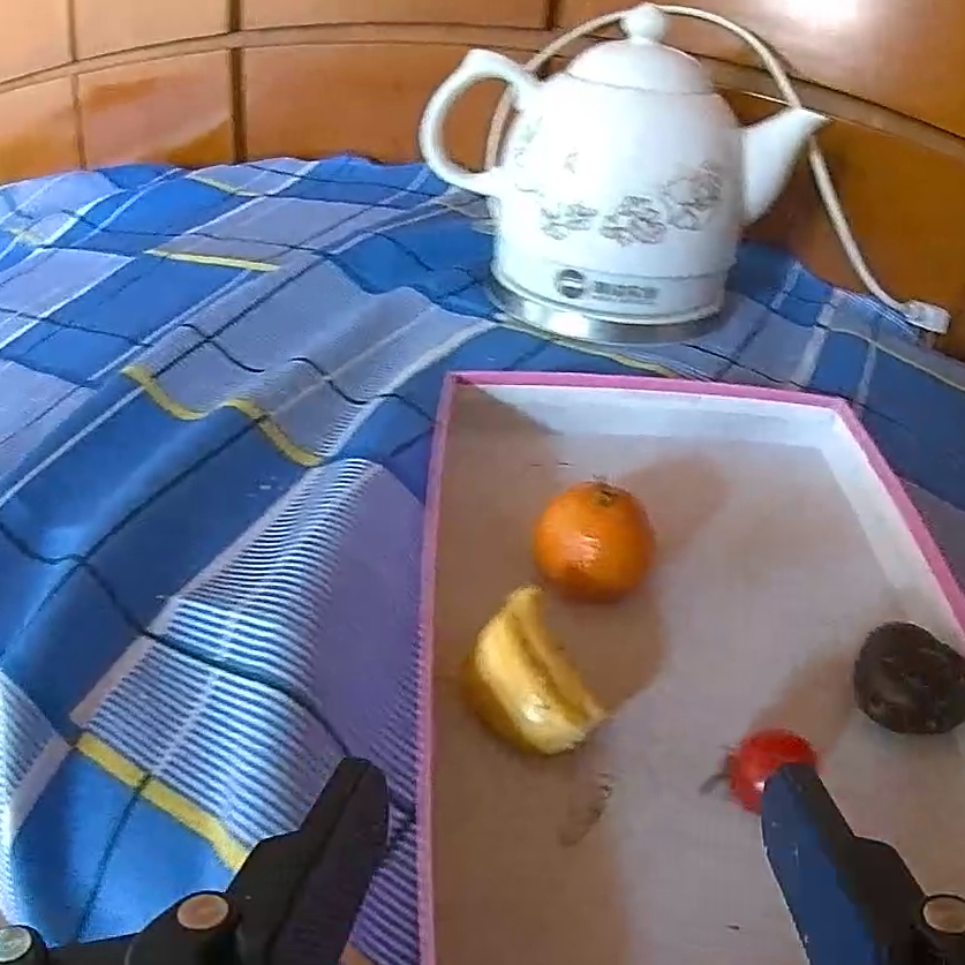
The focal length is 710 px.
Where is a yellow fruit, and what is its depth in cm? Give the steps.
Position in the image: (522, 686)
Edges: (490, 619), (561, 751)
Size in pixels = √((561 - 490)² + (751 - 619)²) = 150 px
True size ≈ 4.2 cm
Depth = focal length × true size / size in pixels = 710 × 4.2 / 150 = 19.9 cm
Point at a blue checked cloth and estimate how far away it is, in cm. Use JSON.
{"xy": [100, 462], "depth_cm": 26.6}
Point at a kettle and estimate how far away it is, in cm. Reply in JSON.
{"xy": [625, 187], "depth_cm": 32.4}
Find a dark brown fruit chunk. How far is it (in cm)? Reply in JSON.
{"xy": [913, 681], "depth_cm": 20.9}
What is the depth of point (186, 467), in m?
0.253
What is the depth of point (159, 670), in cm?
20.8
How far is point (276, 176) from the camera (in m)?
0.572
